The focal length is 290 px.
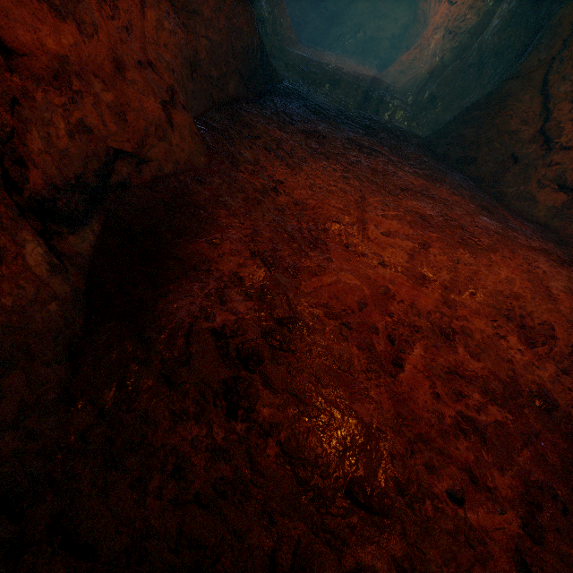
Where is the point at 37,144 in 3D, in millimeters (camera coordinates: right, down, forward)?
(-1144, -651, 1314)

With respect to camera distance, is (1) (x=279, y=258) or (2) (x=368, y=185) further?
(2) (x=368, y=185)

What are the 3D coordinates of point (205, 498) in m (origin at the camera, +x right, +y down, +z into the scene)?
(-0.29, 0.75, 1.02)

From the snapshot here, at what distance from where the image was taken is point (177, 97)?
245 cm

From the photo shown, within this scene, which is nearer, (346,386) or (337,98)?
(346,386)

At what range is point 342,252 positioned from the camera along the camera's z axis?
2.30m

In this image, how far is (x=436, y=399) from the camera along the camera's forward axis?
62.9 inches

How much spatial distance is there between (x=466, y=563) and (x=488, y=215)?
3.61 meters

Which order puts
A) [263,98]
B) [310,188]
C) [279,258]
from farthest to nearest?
[263,98] → [310,188] → [279,258]

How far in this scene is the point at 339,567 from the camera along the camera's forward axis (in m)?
0.96

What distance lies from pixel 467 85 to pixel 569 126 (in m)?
3.68

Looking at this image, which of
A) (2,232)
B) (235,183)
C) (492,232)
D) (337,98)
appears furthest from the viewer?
(337,98)

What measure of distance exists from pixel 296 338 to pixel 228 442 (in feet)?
2.07

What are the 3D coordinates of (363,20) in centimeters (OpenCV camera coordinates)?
(365, -1255, 1350)

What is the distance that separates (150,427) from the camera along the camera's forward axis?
1112mm

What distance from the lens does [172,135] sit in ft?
7.37

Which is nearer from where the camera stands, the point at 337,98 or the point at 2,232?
the point at 2,232

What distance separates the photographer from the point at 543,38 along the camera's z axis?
4531 millimetres

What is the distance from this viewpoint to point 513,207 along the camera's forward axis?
420 centimetres

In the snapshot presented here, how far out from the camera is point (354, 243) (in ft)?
7.91

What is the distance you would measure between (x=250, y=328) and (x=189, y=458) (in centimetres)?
66

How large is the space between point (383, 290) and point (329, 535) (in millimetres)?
1477

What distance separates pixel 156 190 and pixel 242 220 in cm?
66
